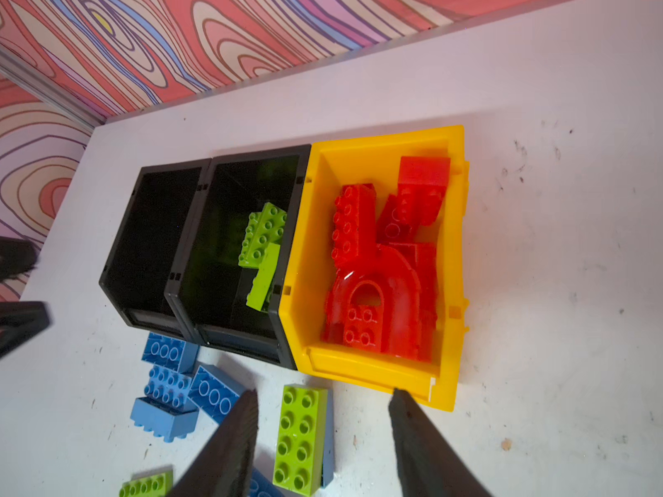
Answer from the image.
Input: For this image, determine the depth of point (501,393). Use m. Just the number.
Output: 0.209
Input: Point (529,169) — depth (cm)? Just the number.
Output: 25.0
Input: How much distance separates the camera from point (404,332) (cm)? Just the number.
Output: 19.8
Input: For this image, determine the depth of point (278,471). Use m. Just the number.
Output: 0.205
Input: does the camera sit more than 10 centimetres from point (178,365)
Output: yes
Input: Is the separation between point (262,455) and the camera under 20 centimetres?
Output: no
